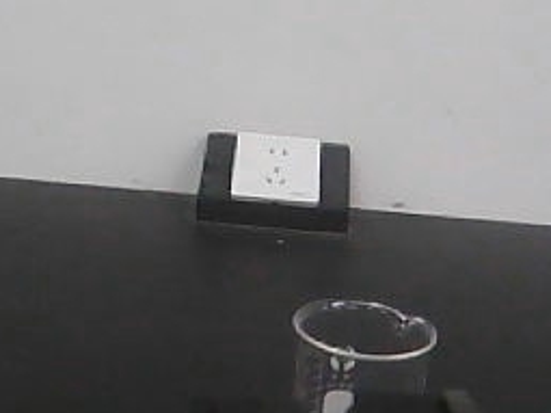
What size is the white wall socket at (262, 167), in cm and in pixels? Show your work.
Real size ≈ 8.3 cm
Endpoints: (232, 165), (318, 171)
Size in pixels = √((318 - 232)² + (171 - 165)²) = 86 px
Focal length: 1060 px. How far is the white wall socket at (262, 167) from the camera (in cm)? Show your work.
Distance = focal length × real size / size in pixels = 1060 × 8.3 / 86 = 102.3 cm
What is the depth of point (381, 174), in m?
1.079
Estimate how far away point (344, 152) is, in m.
1.052
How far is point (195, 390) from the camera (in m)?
0.664
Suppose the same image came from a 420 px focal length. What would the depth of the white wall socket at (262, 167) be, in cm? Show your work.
Distance = focal length × real size / size in pixels = 420 × 8.3 / 86 = 40.5 cm
